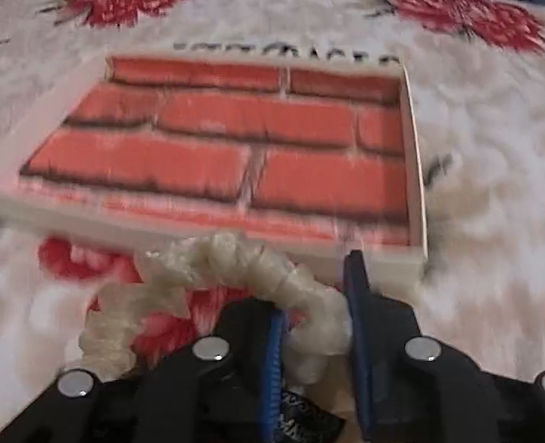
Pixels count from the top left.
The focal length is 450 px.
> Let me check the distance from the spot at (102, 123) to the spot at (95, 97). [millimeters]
roughly 55 mm
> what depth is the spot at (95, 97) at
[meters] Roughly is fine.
About 0.43 m from the camera.
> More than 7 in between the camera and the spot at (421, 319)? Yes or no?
yes
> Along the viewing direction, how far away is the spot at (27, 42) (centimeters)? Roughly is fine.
Somewhere near 56 cm.
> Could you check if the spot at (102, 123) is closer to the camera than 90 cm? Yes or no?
yes
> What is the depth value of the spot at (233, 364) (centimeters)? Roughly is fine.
8 cm.
